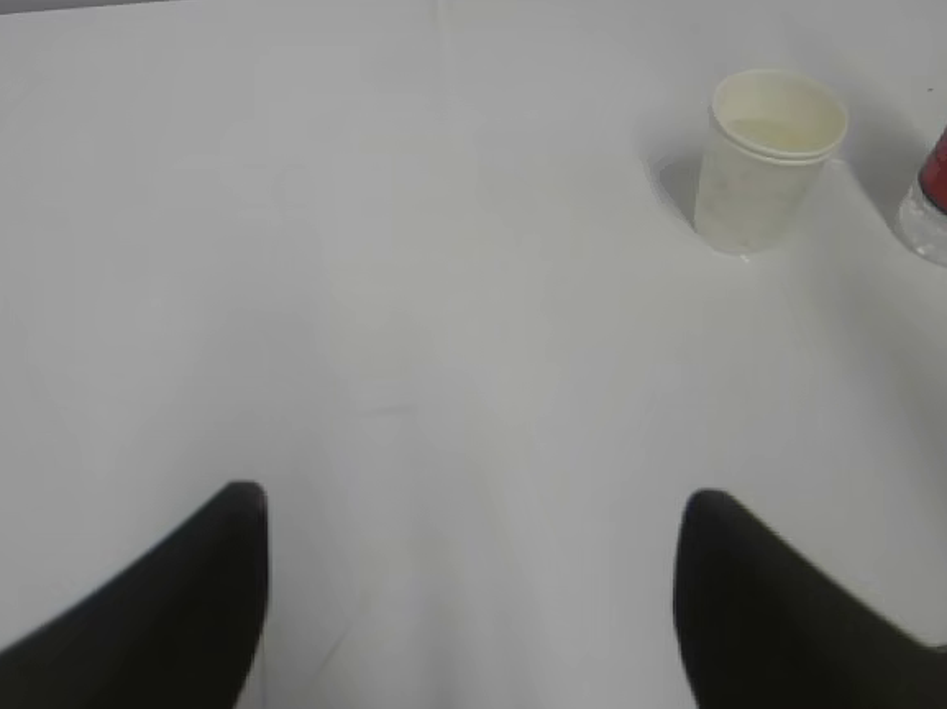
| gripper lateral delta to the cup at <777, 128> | right: 15.5 centimeters |
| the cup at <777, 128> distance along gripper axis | 32.2 centimeters |
